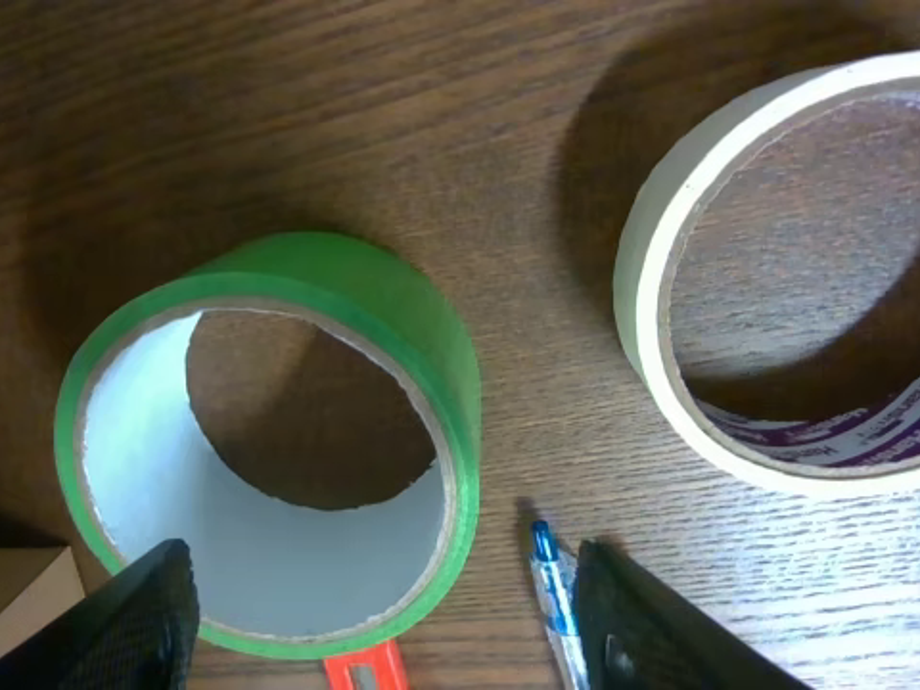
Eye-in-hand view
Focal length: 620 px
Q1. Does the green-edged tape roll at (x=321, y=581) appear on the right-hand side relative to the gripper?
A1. No

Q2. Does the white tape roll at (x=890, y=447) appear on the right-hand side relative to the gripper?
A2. Yes

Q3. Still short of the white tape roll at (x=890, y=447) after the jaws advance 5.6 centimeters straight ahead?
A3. No

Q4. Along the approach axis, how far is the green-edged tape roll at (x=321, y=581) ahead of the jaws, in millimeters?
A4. 42 millimeters

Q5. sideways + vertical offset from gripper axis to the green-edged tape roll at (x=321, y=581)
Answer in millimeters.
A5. Left 17 millimeters; down 45 millimeters

